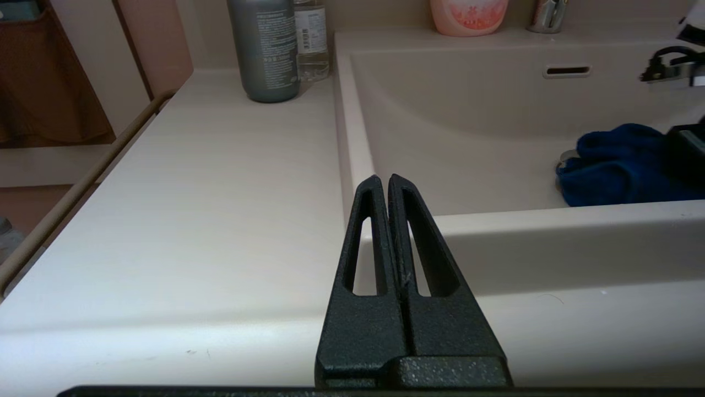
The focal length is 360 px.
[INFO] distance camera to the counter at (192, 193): 31.9 cm
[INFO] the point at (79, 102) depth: 57.6 cm
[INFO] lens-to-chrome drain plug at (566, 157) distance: 44.0 cm
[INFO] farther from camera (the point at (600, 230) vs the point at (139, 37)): the point at (139, 37)
